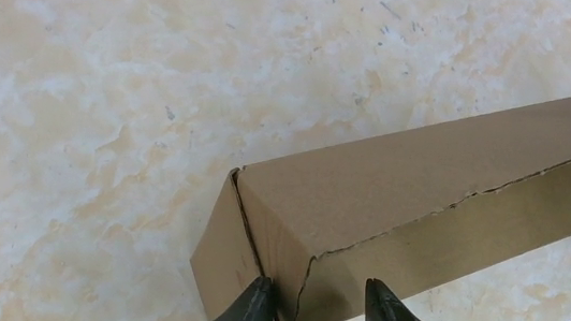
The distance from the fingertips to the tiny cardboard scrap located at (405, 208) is 4 centimetres.
